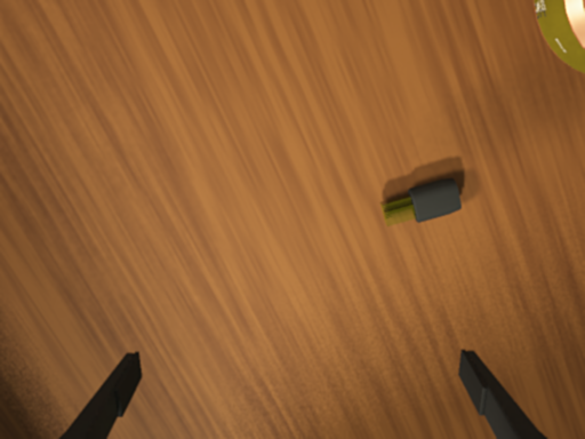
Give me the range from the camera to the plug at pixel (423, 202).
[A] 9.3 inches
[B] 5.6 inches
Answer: [A]
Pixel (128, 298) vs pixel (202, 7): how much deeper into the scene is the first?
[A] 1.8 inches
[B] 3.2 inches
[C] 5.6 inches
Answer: [A]
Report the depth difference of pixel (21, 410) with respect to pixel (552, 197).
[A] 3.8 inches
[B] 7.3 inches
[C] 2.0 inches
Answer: [C]
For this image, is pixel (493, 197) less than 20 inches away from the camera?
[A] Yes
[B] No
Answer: [A]
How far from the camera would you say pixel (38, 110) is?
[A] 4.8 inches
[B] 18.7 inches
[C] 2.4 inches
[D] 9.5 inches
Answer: [D]
